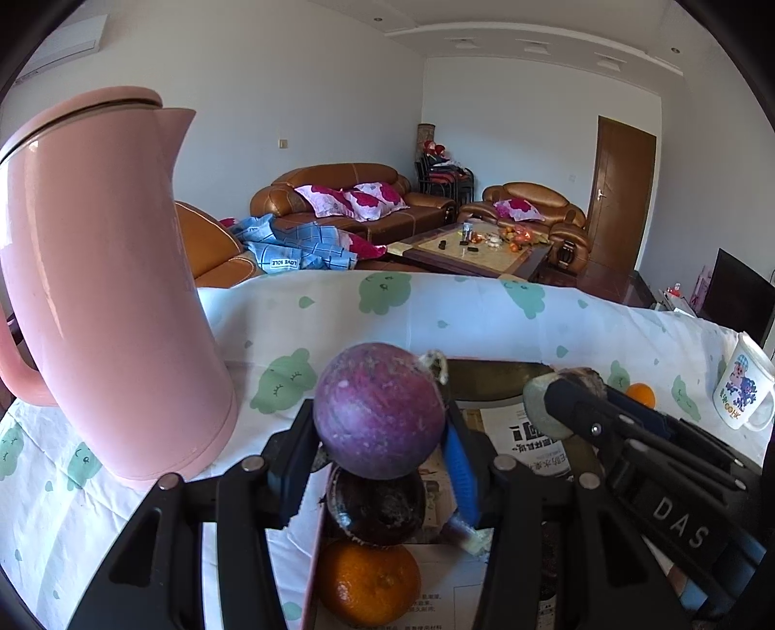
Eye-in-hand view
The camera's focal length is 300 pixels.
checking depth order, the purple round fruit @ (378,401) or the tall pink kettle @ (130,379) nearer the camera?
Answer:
the purple round fruit
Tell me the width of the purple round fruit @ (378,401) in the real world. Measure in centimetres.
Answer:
4.2 centimetres
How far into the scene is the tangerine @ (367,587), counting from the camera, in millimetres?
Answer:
84 millimetres
